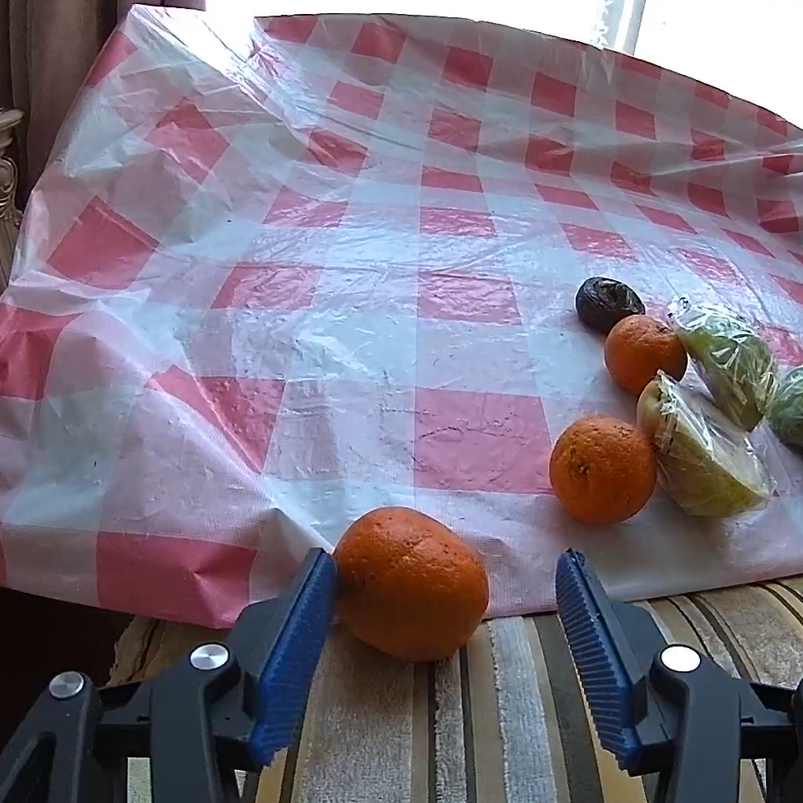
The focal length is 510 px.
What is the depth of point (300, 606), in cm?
9.1
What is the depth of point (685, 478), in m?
0.164
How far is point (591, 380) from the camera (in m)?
0.242
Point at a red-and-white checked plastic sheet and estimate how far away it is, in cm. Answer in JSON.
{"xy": [305, 254], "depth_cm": 29.8}
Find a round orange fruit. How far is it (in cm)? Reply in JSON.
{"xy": [411, 585], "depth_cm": 12.1}
